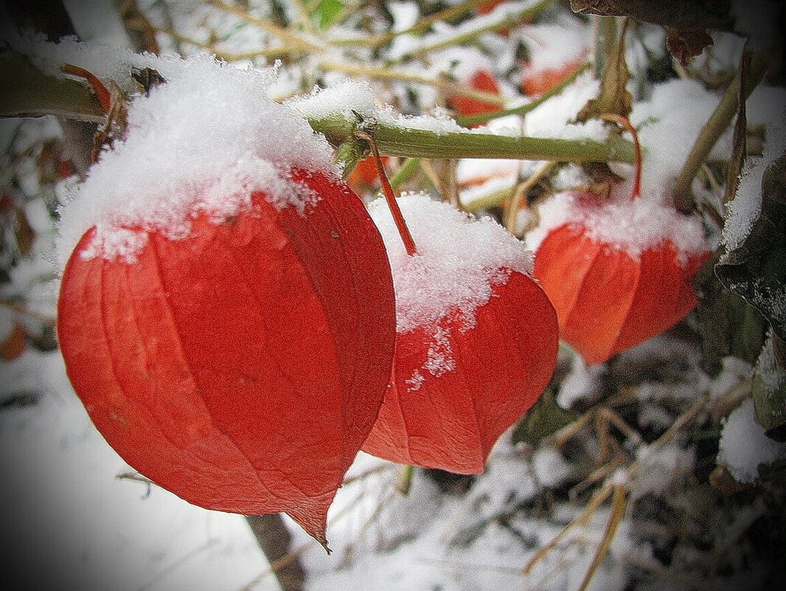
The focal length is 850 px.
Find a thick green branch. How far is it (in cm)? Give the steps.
Pixel: (481, 144)
Endpoints: (311, 125), (634, 156)
Span in the image = sqrt((634 - 311)**2 + (156 - 125)**2) = 324 px
Actual span ~ 6.1 cm
Distance from the camera = focal length * actual span / span in the image = 850 * 6.1 / 324 = 16.0 cm
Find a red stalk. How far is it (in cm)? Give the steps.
Pixel: (390, 196)
Endpoints: (363, 131), (412, 256)
Span in the image = sqrt((412 - 363)**2 + (256 - 131)**2) = 134 px
Actual span ~ 2.3 cm
Distance from the camera = focal length * actual span / span in the image = 850 * 2.3 / 134 = 14.6 cm
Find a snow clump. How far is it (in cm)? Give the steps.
Pixel: (192, 160)
Endpoints: (60, 226), (292, 110)
Span in the image = sqrt((292 - 60)**2 + (226 - 110)**2) = 259 px
Actual span ~ 3.7 cm
Distance from the camera = focal length * actual span / span in the image = 850 * 3.7 / 259 = 12.1 cm
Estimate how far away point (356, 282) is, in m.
0.13
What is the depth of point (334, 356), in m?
0.12
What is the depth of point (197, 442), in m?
0.12
